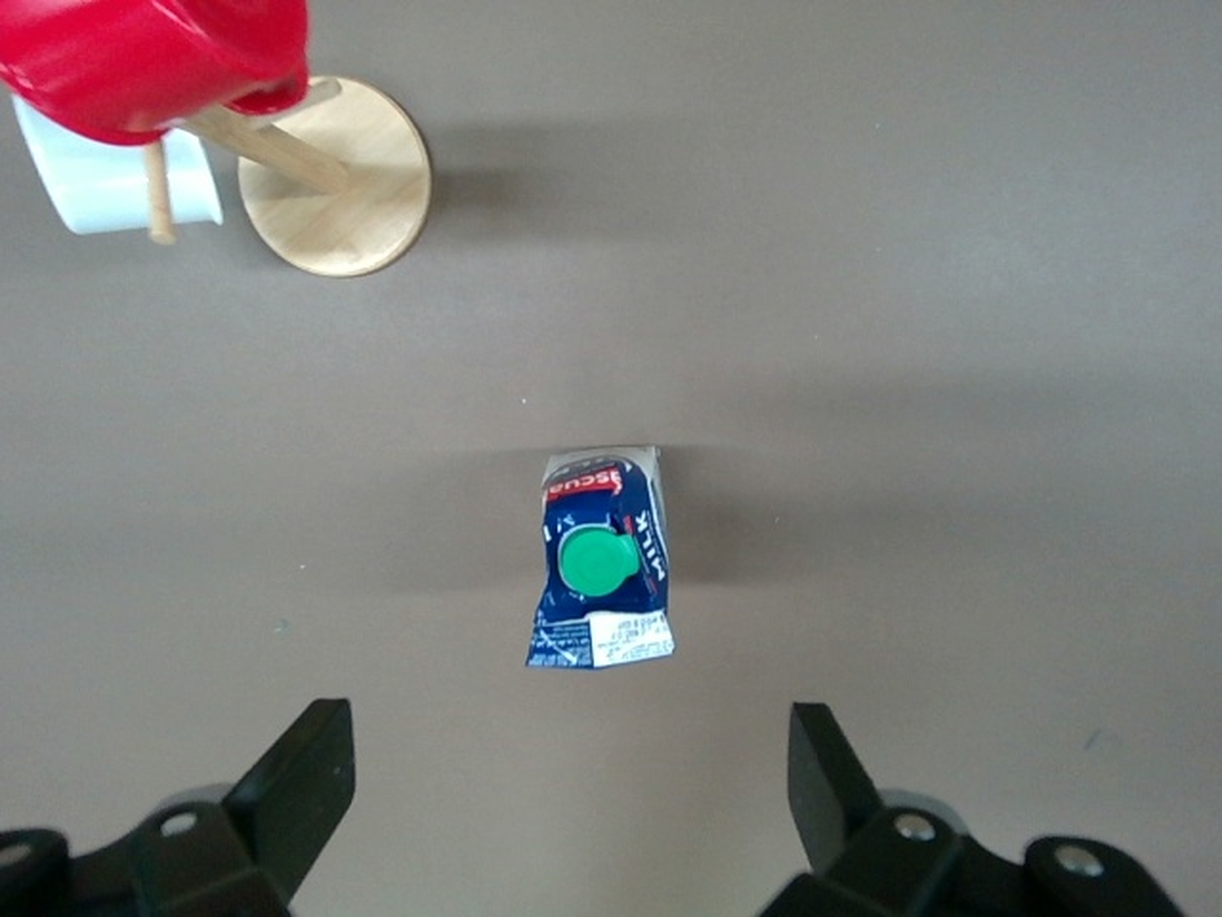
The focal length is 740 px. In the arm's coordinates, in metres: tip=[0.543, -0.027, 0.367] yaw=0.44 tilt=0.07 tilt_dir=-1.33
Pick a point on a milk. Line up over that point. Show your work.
Milk: pixel (604, 564)
Spot straight below the gripper: (599, 543)
Gap right in the picture ≈ 0.002 m
Gap up in the picture ≈ -0.010 m
Picture right, in the arm's axes = (cos(yaw), sin(yaw)) = (cos(0.44), sin(0.44)) = (0.905, 0.426)
Picture up, in the arm's axes = (-sin(yaw), cos(yaw)) = (-0.426, 0.905)
Move = gap right * picture right + gap up * picture up = 0.002 * (0.905, 0.426) + (-0.010) * (-0.426, 0.905) = (0.006, -0.008) m
Target = tip + move = (0.543, -0.027) + (0.006, -0.008) = (0.549, -0.035) m
Distance to move = sqrt(0.006^2 + (-0.008)^2) = 0.010 m
Lined up before the move (within 0.02 m)? 0.010 < 0.02, so yes
